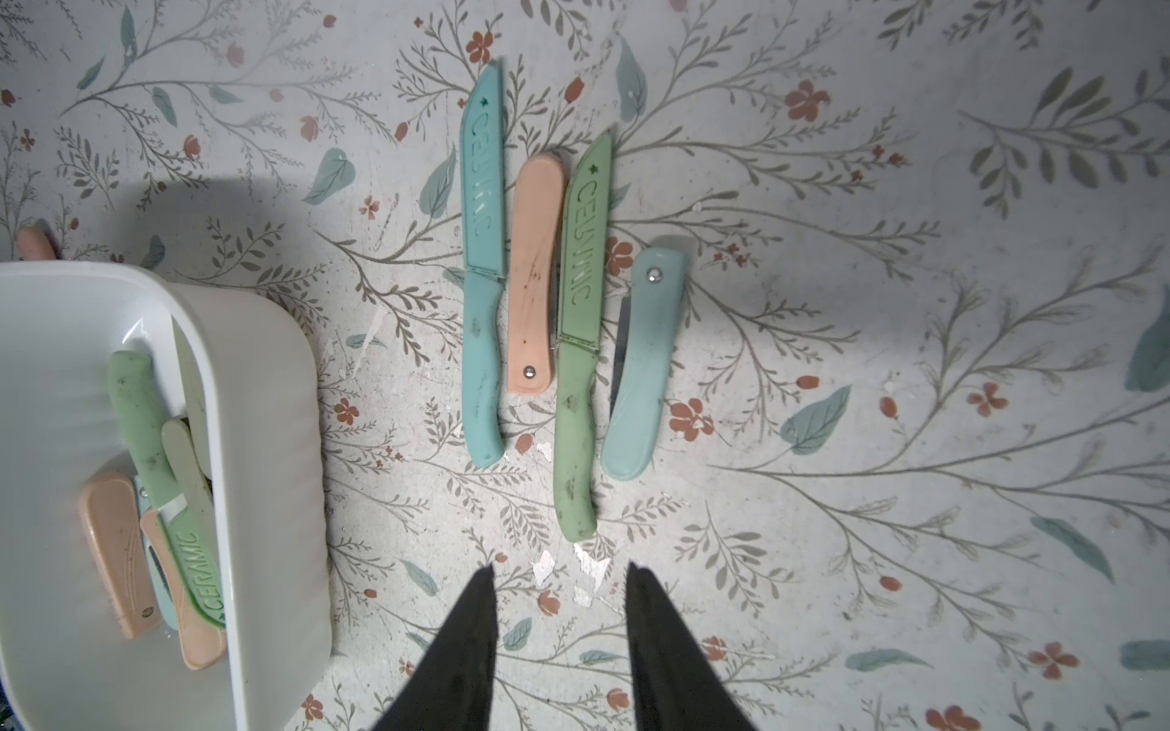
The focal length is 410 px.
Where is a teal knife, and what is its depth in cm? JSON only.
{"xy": [481, 135], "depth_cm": 18.7}
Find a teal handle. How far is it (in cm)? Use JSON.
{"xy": [481, 287], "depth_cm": 19.4}
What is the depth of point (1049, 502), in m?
0.159
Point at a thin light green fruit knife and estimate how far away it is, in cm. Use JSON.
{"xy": [587, 204], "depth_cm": 18.2}
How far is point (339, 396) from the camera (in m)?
0.225
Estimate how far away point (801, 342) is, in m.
0.172
